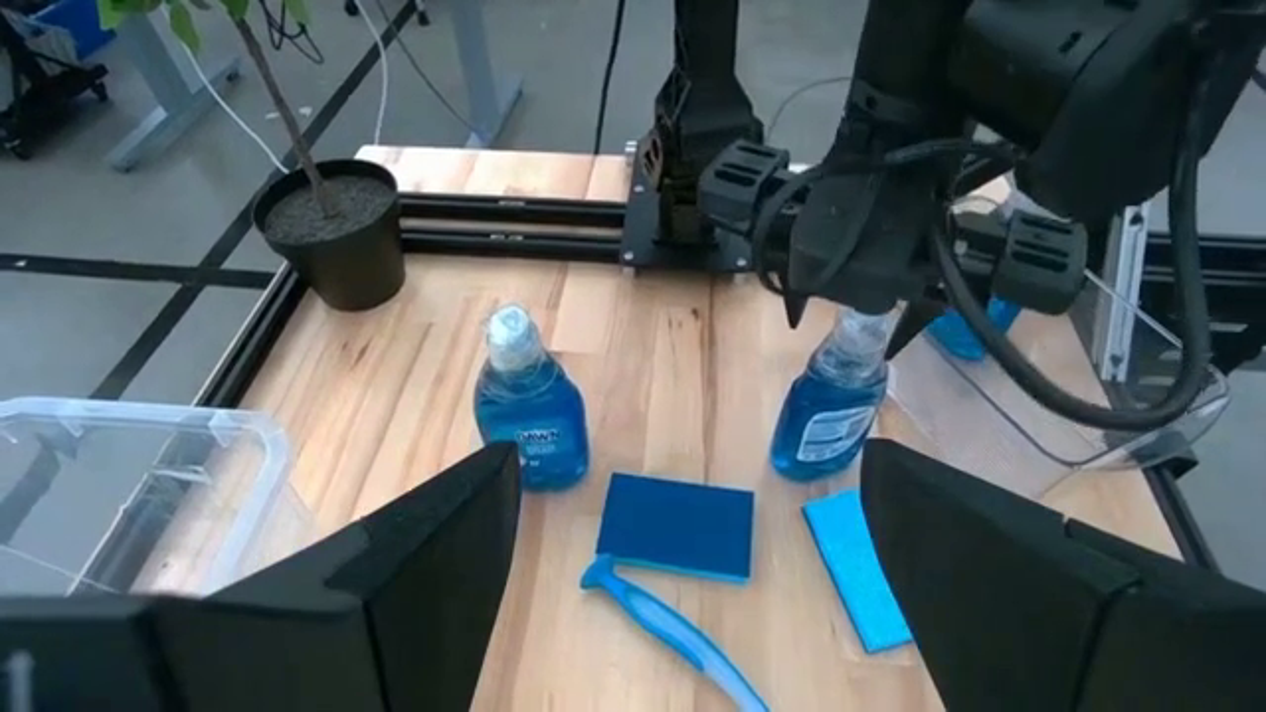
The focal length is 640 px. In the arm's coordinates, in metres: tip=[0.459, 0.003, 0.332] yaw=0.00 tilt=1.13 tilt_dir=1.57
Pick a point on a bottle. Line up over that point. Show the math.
Bottle: pixel (529, 404)
Going straight down, the gripper lands: below the picture
Offset right in the picture: about -0.079 m
Offset up in the picture: about 0.196 m
Picture right, in the arm's axes = (cos(yaw), sin(yaw)) = (cos(0.00), sin(0.00)) = (1.000, 0.000)
Picture up, in the arm's axes = (-sin(yaw), cos(yaw)) = (0.000, 1.000)
Move = offset right * picture right + offset up * picture up = -0.079 * (1.000, 0.000) + 0.196 * (0.000, 1.000) = (-0.079, 0.196) m
Goal = tip + move = (0.459, 0.003) + (-0.079, 0.196) = (0.380, 0.199) m
Length of the move = sqrt((-0.079)^2 + 0.196^2) = 0.211 m
Already lined up (within 0.02 m)? 0.211 >= 0.02, so no
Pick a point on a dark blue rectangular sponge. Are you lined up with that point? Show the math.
Dark blue rectangular sponge: pixel (675, 523)
Going straight down, the gripper lands: below the picture
Offset right in the picture: about 0.014 m
Offset up in the picture: about 0.170 m
Picture right, in the arm's axes = (cos(yaw), sin(yaw)) = (cos(0.00), sin(0.00)) = (1.000, 0.000)
Picture up, in the arm's axes = (-sin(yaw), cos(yaw)) = (0.000, 1.000)
Move = offset right * picture right + offset up * picture up = 0.014 * (1.000, 0.000) + 0.170 * (0.000, 1.000) = (0.014, 0.170) m
Goal = tip + move = (0.459, 0.003) + (0.014, 0.170) = (0.473, 0.173) m
Length of the move = sqrt(0.014^2 + 0.170^2) = 0.171 m
Lined up (within 0.02 m)? 0.171 >= 0.02, so no
